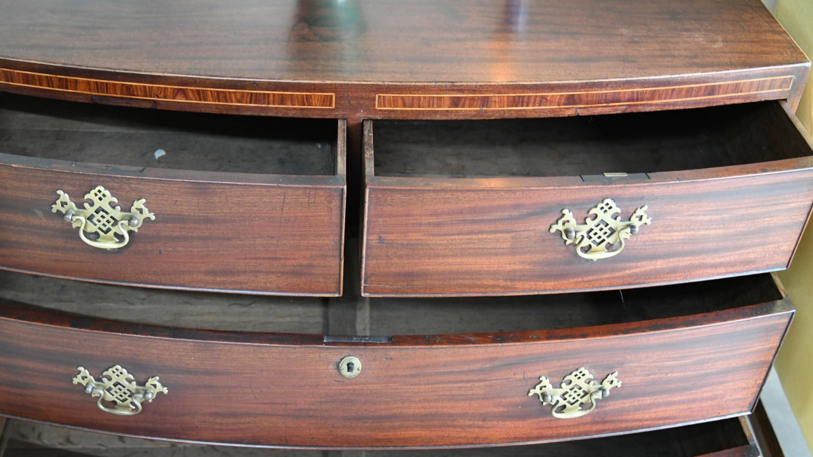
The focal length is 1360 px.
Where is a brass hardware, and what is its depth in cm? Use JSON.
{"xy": [103, 217], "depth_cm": 141.9}
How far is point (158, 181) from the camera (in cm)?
137.8
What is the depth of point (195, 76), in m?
1.439
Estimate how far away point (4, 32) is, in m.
1.495
